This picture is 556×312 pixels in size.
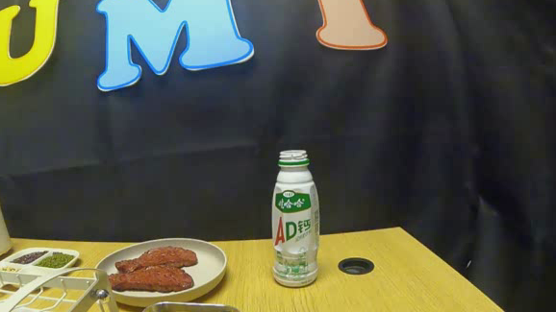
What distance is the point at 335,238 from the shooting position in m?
0.560

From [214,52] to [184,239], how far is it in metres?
0.405

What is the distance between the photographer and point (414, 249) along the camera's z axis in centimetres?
47.0

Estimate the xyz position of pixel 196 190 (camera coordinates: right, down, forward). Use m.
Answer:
(-0.156, 0.076, 0.589)

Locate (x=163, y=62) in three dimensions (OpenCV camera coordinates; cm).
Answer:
(-21.5, -21.9, 57.2)

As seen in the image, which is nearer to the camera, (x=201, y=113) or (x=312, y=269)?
(x=312, y=269)

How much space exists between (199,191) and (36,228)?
439 millimetres

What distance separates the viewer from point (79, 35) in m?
0.562

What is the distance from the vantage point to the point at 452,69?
0.617 m

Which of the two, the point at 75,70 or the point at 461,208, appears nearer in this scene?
the point at 75,70

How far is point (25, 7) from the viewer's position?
1.782 ft

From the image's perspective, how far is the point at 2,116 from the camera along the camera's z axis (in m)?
0.553

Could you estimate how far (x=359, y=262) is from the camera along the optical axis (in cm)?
43.7

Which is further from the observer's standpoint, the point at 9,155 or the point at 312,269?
the point at 9,155

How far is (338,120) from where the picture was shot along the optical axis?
0.596 metres

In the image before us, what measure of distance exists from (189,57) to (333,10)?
1.026 ft

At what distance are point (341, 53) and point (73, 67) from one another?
566 millimetres

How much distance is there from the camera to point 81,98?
1.875 ft

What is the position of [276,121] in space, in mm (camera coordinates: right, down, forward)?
(-1, -74, 587)

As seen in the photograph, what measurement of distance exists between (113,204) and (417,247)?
601 millimetres

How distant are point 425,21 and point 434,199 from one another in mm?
453
